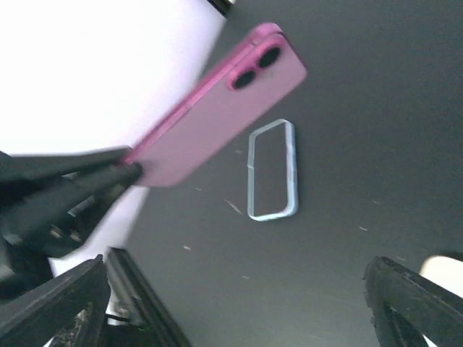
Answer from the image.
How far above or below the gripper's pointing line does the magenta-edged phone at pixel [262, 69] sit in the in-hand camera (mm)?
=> up: 55 millimeters
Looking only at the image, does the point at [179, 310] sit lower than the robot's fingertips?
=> yes
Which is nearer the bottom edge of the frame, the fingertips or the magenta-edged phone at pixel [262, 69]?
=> the fingertips
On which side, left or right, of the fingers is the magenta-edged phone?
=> right
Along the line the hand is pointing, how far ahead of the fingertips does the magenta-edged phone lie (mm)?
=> 99 millimeters
